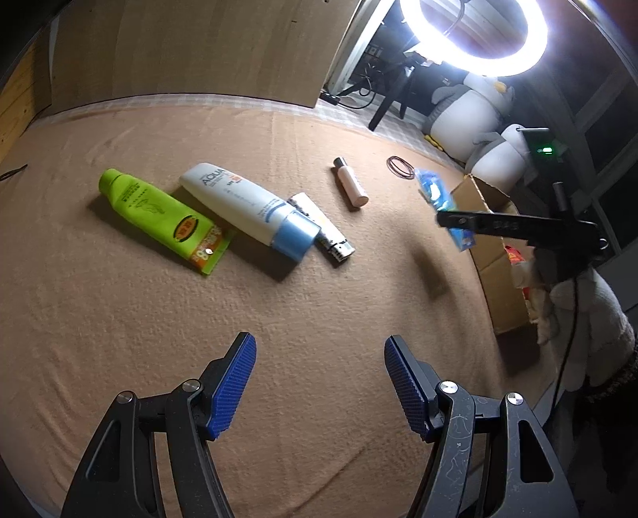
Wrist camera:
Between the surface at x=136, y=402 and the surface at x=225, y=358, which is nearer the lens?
Between the surface at x=136, y=402 and the surface at x=225, y=358, the nearer to the camera turns out to be the surface at x=136, y=402.
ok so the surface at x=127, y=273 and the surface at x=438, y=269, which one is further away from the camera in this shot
From the camera's viewpoint, the farther of the surface at x=127, y=273 and the surface at x=438, y=269 is the surface at x=438, y=269.
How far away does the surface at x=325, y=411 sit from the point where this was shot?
The photo places the surface at x=325, y=411 at a depth of 0.169m.
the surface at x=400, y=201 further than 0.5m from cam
No.
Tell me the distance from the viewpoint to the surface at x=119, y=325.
The camera is separated from the surface at x=119, y=325 by 0.138m.
